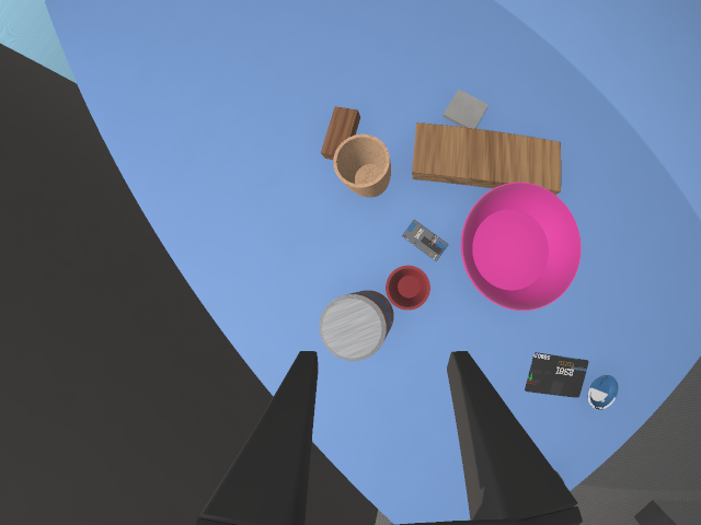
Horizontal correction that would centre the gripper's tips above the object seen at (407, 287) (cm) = 2
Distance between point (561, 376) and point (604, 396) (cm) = 8
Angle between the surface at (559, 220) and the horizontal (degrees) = 72
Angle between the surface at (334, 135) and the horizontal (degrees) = 0
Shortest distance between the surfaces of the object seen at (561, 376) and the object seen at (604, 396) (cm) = 1
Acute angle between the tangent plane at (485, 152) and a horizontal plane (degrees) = 0
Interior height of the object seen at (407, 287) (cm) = 5
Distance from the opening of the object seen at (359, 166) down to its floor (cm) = 8
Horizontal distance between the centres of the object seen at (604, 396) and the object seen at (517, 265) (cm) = 24
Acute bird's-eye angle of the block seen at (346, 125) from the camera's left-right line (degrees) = 75
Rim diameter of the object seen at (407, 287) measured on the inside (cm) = 4
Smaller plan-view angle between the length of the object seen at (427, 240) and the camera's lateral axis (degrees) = 37
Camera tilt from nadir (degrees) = 11
